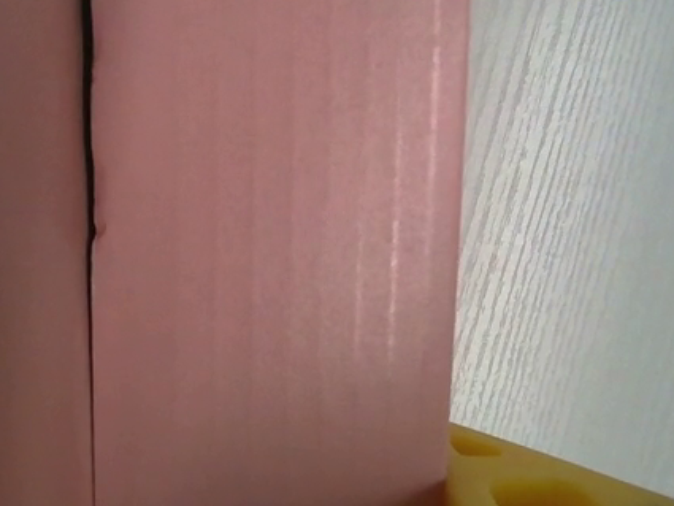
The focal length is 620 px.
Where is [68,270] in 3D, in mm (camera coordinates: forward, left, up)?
(58, 26, -2)

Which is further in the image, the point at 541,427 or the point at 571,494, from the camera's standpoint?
the point at 541,427

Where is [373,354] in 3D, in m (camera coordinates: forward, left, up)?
(0.068, -0.004, -0.011)

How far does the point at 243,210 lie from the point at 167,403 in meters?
0.02

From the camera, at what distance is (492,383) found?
0.18m

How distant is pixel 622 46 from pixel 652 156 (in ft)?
0.10

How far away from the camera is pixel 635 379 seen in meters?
0.19

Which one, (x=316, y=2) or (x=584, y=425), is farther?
(x=584, y=425)

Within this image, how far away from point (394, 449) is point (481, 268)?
0.373ft

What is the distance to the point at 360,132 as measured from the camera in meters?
0.07

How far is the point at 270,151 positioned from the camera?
6.3 cm

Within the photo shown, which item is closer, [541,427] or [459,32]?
[459,32]

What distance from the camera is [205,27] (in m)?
0.06

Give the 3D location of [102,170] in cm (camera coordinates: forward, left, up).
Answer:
(5.8, 2.3, 0.8)

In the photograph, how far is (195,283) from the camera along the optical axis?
0.06 m

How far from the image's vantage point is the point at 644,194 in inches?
7.24

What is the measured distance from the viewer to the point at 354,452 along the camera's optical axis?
68 millimetres

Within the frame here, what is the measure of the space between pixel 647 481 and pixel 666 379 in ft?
0.10

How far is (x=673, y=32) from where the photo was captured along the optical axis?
179mm

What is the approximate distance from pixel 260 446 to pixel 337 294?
0.02 m

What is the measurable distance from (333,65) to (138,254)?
0.03 m
